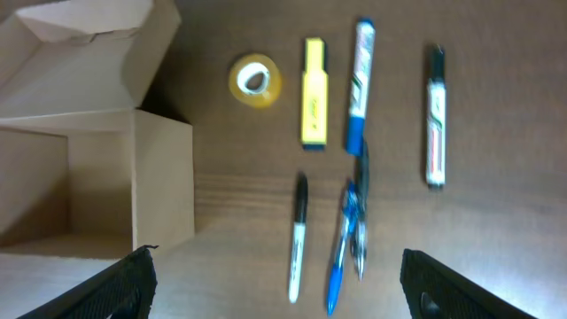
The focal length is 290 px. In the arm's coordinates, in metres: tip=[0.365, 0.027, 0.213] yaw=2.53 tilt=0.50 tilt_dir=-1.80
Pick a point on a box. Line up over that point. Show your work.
Box: pixel (97, 155)
Spot straight below the gripper: (323, 196)
Error right in the image ≈ -0.297 m
Error up in the image ≈ 0.047 m
Image right, in the arm's axes = (cos(yaw), sin(yaw)) = (cos(2.53), sin(2.53)) = (-0.819, 0.574)
Image up, in the arm's axes = (-sin(yaw), cos(yaw)) = (-0.574, -0.819)
Move = error right × image right + error up × image up = -0.297 × (-0.819, 0.574) + 0.047 × (-0.574, -0.819) = (0.216, -0.209) m
Target = tip + move = (0.365, 0.027) + (0.216, -0.209) = (0.581, -0.182) m
Distance to move = √(0.216² + (-0.209)²) = 0.301 m
Lined up before the move (within 0.02 m)? 0.301 ≥ 0.02, so no
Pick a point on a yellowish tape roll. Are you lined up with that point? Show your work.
Yellowish tape roll: pixel (254, 65)
Spot straight below the gripper: (323, 196)
Error right in the image ≈ -0.073 m
Error up in the image ≈ 0.144 m
Image right, in the arm's axes = (cos(yaw), sin(yaw)) = (cos(2.53), sin(2.53)) = (-0.819, 0.574)
Image up, in the arm's axes = (-sin(yaw), cos(yaw)) = (-0.574, -0.819)
Move = error right × image right + error up × image up = -0.073 × (-0.819, 0.574) + 0.144 × (-0.574, -0.819) = (-0.023, -0.160) m
Target = tip + move = (0.365, 0.027) + (-0.023, -0.160) = (0.342, -0.133) m
Distance to move = √((-0.023)² + (-0.160)²) = 0.162 m
Lined up (within 0.02 m)? 0.162 ≥ 0.02, so no
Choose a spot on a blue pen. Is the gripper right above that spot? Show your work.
Blue pen: pixel (351, 198)
Spot straight below the gripper: (323, 196)
Error right in the image ≈ 0.029 m
Error up in the image ≈ 0.000 m
Image right, in the arm's axes = (cos(yaw), sin(yaw)) = (cos(2.53), sin(2.53)) = (-0.819, 0.574)
Image up, in the arm's axes = (-sin(yaw), cos(yaw)) = (-0.574, -0.819)
Move = error right × image right + error up × image up = 0.029 × (-0.819, 0.574) + 0.000 × (-0.574, -0.819) = (-0.024, 0.017) m
Target = tip + move = (0.365, 0.027) + (-0.024, 0.017) = (0.341, 0.044) m
Distance to move = √((-0.024)² + 0.017²) = 0.029 m
Lined up (within 0.02 m)? 0.029 ≥ 0.02, so no
